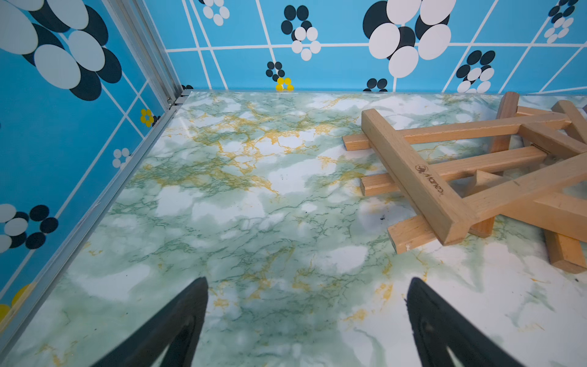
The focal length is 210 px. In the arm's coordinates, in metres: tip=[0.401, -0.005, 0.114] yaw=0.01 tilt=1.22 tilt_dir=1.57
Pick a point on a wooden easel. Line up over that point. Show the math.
Wooden easel: at (526, 198)
Where the gripper would land: (302, 328)
Gap right in the image ~ 0.203 m
Gap up in the image ~ 0.082 m
Image right, in the arm's axes = (cos(yaw), sin(yaw)) = (cos(0.01), sin(0.01)) = (1.000, 0.010)
Image up, in the arm's axes = (-sin(yaw), cos(yaw)) = (-0.010, 1.000)
Move = gap right * image right + gap up * image up = 0.203 * (1.000, 0.010) + 0.082 * (-0.010, 1.000) = (0.202, 0.084) m
Target = tip + move = (0.401, -0.005) + (0.202, 0.084) = (0.603, 0.079) m
Distance to move = sqrt(0.202**2 + 0.084**2) = 0.219 m
Lined up before the move (within 0.02 m)? 0.219 >= 0.02, so no
